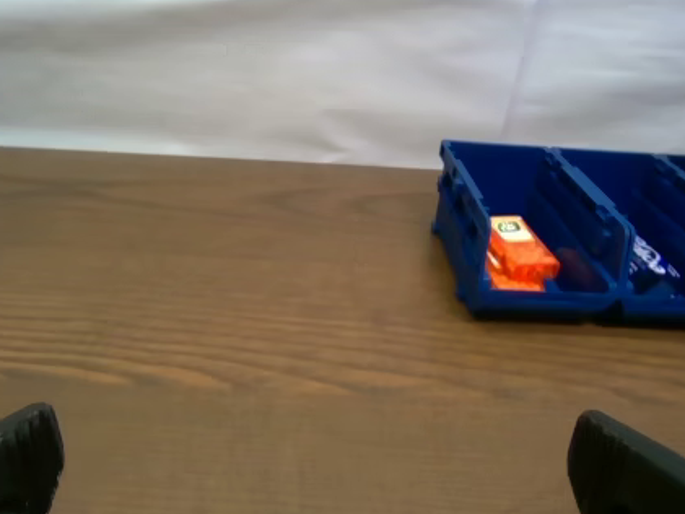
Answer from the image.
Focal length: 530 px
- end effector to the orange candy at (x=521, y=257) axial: 28.0 cm
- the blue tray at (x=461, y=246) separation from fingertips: 33.5 cm
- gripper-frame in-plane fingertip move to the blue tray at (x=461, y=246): right 10.2 cm, down 10.7 cm
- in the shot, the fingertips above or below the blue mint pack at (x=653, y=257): below
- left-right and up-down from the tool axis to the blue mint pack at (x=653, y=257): right 24.9 cm, down 11.3 cm
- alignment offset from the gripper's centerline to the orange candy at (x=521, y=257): right 14.1 cm, down 10.5 cm
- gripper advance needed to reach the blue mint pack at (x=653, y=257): 30.3 cm
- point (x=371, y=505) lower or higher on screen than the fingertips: lower
